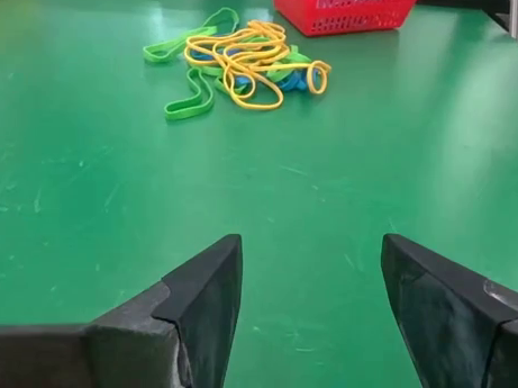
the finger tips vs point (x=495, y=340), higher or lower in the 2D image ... higher
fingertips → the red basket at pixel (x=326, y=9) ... 32.7 centimetres
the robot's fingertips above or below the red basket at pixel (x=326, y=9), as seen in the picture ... below
